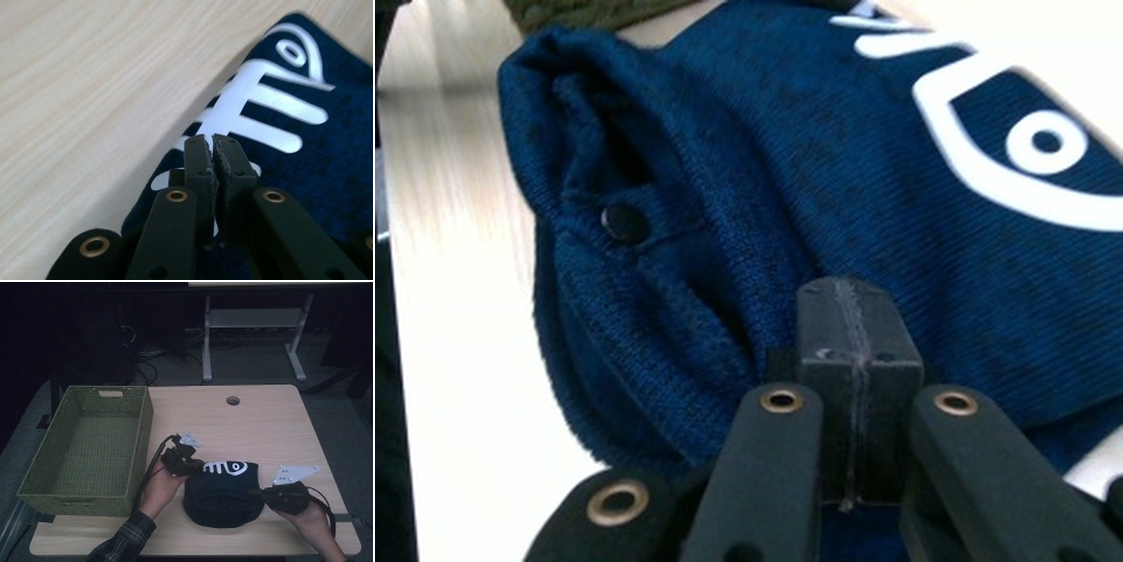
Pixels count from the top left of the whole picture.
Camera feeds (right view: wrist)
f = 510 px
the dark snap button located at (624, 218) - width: 1 centimeter
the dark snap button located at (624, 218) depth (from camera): 12 centimeters
